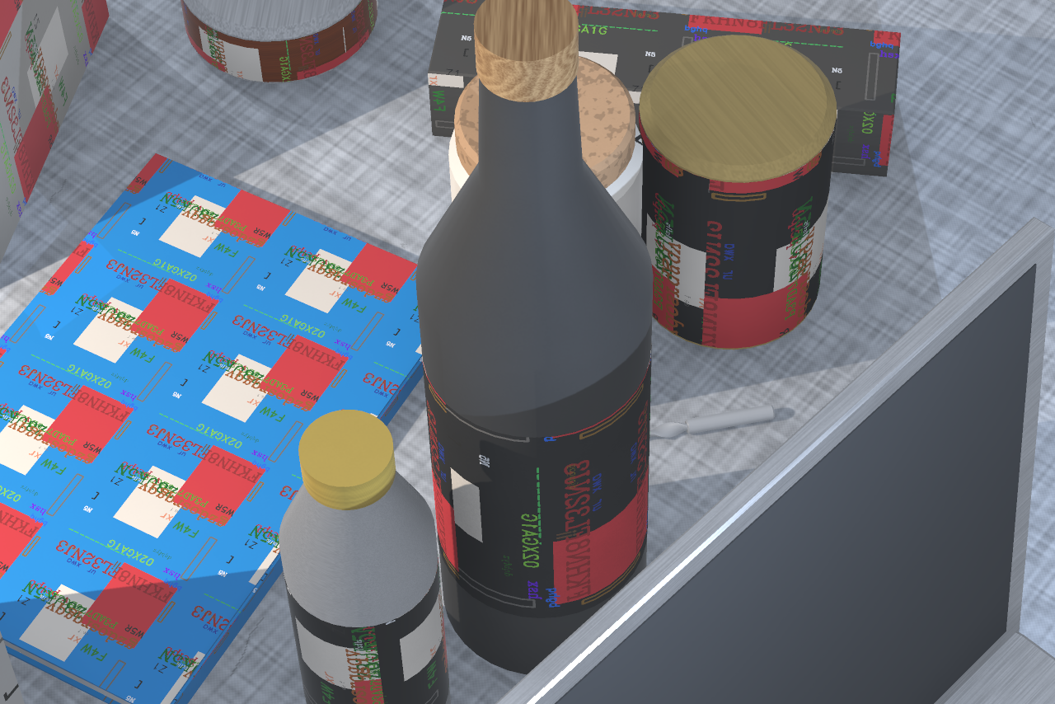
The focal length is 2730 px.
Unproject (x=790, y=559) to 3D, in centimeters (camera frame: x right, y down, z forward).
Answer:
(7.8, 6.2, 80.9)

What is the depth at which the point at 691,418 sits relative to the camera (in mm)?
1059

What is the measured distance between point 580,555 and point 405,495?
0.270 feet

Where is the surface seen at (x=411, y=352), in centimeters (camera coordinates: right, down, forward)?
(-4.6, 0.0, 107.4)

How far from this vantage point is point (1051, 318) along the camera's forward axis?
3.580 feet

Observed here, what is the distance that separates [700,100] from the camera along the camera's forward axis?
1.018 metres

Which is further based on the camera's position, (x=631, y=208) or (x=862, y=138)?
(x=862, y=138)

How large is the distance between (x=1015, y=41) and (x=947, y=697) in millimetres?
340

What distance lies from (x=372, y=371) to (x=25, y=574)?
0.156m

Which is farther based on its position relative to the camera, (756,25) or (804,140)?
(756,25)

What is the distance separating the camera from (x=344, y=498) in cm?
85.7

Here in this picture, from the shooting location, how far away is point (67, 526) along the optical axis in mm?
1028

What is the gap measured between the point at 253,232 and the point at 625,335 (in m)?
0.297

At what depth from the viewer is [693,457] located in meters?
1.054

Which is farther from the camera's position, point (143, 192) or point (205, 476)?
point (143, 192)

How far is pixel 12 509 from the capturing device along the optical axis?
3.390ft

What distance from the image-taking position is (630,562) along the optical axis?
96.6cm
